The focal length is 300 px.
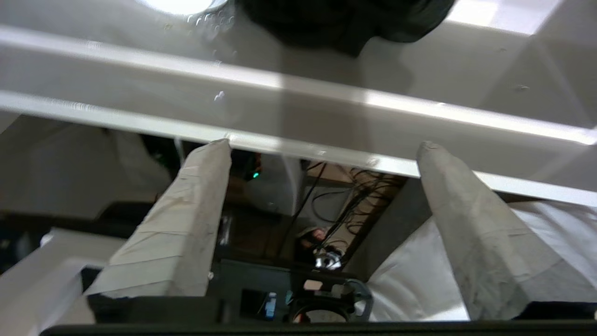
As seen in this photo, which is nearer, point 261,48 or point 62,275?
point 261,48

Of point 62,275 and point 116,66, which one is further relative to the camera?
point 62,275

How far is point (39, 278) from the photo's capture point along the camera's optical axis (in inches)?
15.72

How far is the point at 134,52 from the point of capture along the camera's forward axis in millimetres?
249

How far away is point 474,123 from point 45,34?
0.371 m

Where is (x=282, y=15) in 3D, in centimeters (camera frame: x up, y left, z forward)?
(12.4, 1.4, 23.9)

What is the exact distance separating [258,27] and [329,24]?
0.245 feet

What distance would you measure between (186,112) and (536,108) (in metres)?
0.294

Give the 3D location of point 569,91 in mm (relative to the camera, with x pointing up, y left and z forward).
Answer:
(73, -248, 272)

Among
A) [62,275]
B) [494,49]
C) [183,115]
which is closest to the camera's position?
[183,115]

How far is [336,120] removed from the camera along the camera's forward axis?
0.789ft

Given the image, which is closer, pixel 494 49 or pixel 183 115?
pixel 183 115

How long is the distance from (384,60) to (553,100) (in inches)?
6.12

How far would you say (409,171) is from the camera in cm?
22.8

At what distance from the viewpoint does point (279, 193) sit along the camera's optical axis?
0.873 meters

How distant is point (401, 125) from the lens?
0.244 meters

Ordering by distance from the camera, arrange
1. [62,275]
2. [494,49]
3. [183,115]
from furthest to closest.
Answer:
[62,275]
[494,49]
[183,115]

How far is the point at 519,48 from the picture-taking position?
11.97 inches

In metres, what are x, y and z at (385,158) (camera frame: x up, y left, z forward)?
(0.009, -0.064, 0.226)

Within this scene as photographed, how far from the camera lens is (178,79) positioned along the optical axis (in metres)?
0.249

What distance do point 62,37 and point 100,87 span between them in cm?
6.7

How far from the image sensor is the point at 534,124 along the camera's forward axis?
9.80 inches

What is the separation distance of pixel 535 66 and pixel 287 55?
244mm
